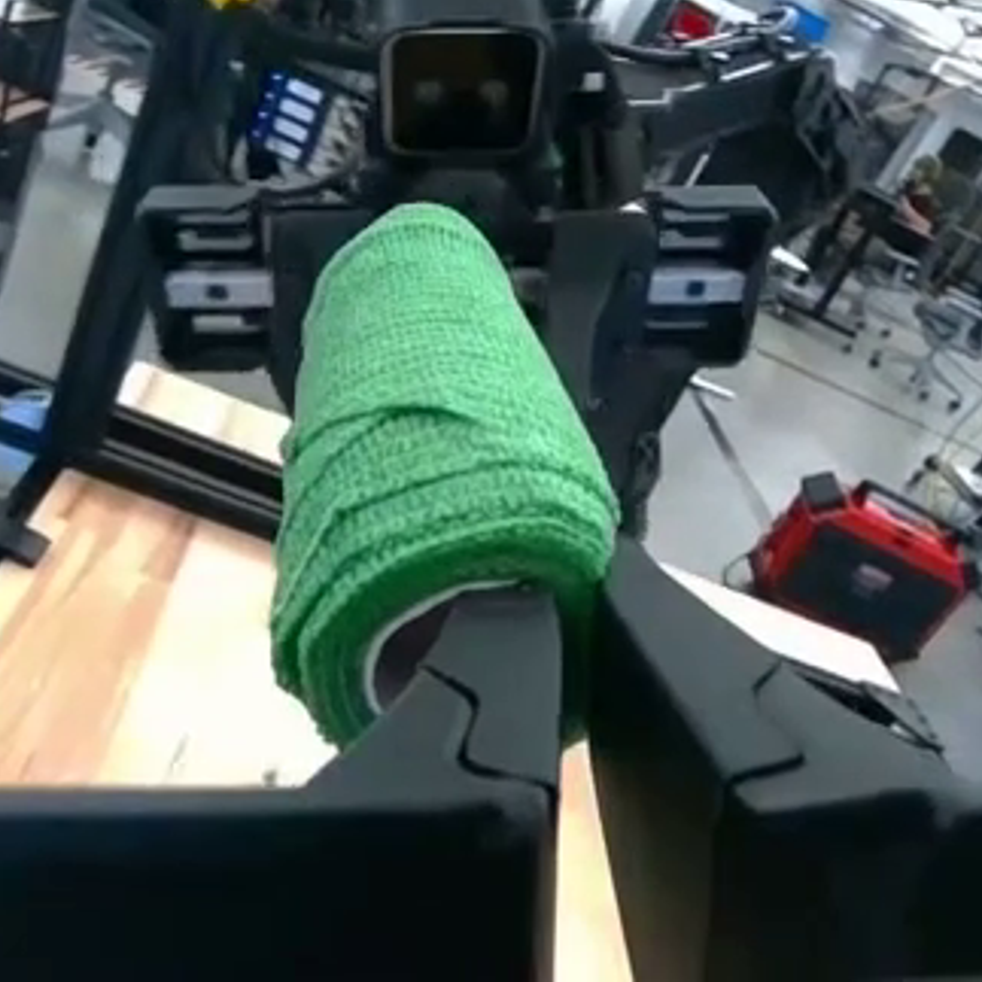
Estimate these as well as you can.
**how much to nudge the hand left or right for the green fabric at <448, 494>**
12 millimetres left.

